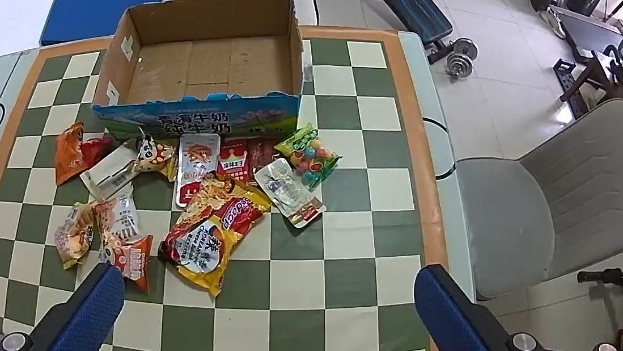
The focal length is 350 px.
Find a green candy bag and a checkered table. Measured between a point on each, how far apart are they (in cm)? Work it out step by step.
Green candy bag: at (309, 155), depth ≈ 58.2 cm
Checkered table: at (329, 292), depth ≈ 50.3 cm
Gap in the image plane ≈ 21.1 cm
Depth gap = 58.2 − 50.3 = 7.9 cm
Distance = √(gap in the image plane² + depth gap²) = √(21.1² + 7.9²) = 22.5 cm
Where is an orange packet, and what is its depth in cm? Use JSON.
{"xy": [71, 153], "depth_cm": 58.5}
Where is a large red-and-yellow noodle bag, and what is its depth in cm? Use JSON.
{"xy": [210, 235], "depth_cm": 50.0}
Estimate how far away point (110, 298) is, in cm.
11.0
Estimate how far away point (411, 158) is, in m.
0.603
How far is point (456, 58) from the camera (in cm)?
162.7
